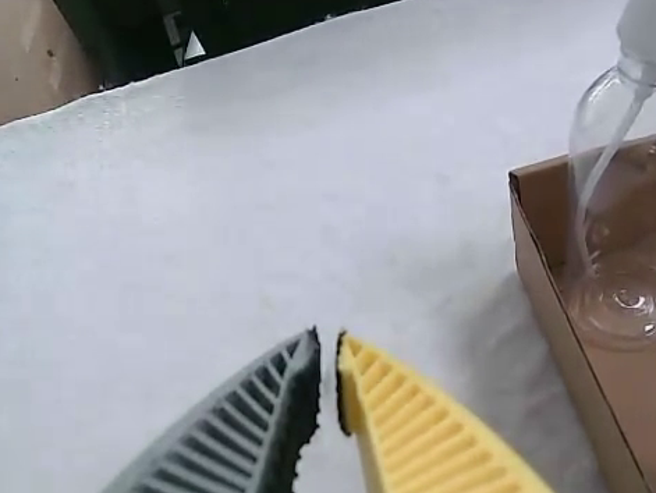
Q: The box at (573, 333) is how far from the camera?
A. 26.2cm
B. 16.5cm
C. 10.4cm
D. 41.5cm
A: B. 16.5cm
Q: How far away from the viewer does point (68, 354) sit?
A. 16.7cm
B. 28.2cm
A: B. 28.2cm
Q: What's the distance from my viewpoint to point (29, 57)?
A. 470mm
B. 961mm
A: B. 961mm
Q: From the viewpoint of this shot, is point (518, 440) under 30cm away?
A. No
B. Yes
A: B. Yes
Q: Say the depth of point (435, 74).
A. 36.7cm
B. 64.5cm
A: A. 36.7cm
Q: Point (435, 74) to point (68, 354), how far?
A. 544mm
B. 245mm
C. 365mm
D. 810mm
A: B. 245mm
